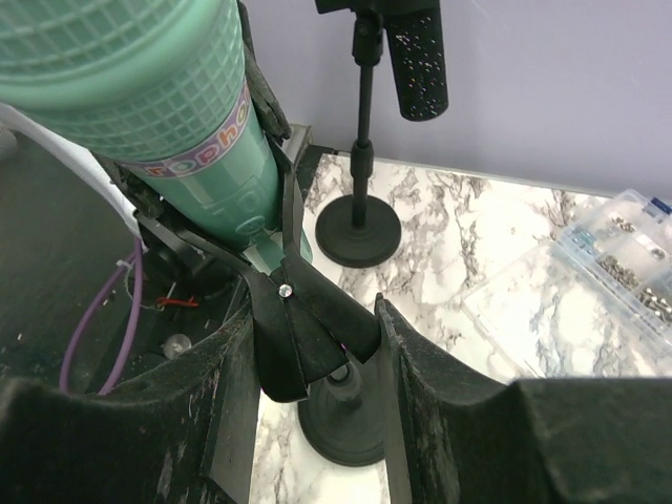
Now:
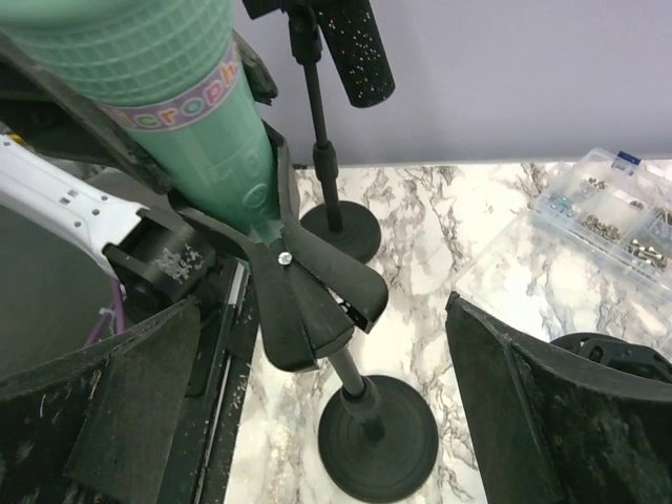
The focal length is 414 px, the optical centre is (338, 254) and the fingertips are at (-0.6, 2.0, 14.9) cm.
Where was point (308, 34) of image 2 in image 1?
[372, 37]
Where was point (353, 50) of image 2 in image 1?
[415, 65]
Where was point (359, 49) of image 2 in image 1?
[421, 65]
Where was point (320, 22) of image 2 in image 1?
[388, 29]
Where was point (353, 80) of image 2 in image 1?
[408, 93]
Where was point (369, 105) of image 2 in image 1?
[419, 119]
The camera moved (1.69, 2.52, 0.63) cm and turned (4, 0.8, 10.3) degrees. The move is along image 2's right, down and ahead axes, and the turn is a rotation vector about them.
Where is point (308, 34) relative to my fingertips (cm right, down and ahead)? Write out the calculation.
In image 1: (372, 37)
Lens distortion: small
Without the rotation = (372, 37) rotated by (-4, -0.8, -10.3) degrees = (330, 71)
Disparity in y = 71 - 34 = 37 px
Pixels from centre = 71 - 254 = -183 px
Depth = (focal length * move down - pixels from centre * move ahead) / disparity = (414 * 2.52 - (-183) * 0.63) / 37 = (1043.28 - (-115.29)) / 37 = 1158.57 / 37 = 31.3 cm
Right of the camera ≈ -2.4 cm
Down from the camera ≈ -16.8 cm
Offset = (right, down, depth) - fingertips = (-2.4, -16.8, 31.3) - (-0.6, 2.0, 14.9) = (-1.8, -18.8, 16.4) cm
Would the fingertips close on that exact spot? no
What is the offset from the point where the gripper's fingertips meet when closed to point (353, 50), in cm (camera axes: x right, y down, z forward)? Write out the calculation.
In image 1: (415, 65)
Lens distortion: small
Without the rotation = (415, 65) rotated by (-4, -0.8, -10.3) degrees = (376, 89)
Disparity in y = 89 - 50 = 39 px
Pixels from centre = 89 - 254 = -165 px
Depth = (focal length * move down - pixels from centre * move ahead) / disparity = (414 * 2.52 - (-165) * 0.63) / 39 = (1043.28 - (-103.95)) / 39 = 1147.23 / 39 = 29.4 cm
Right of the camera = (x - centre x) * depth / focal length = (353 - 338) * 29.4 / 414 = 1.1 cm
Down from the camera = (y - centre y) * depth / focal length = (50 - 254) * 29.4 / 414 = -14.5 cm
Offset = (right, down, depth) - fingertips = (1.1, -14.5, 29.4) - (-0.6, 2.0, 14.9) = (1.7, -16.5, 14.5) cm
Would the fingertips close on that exact spot? no
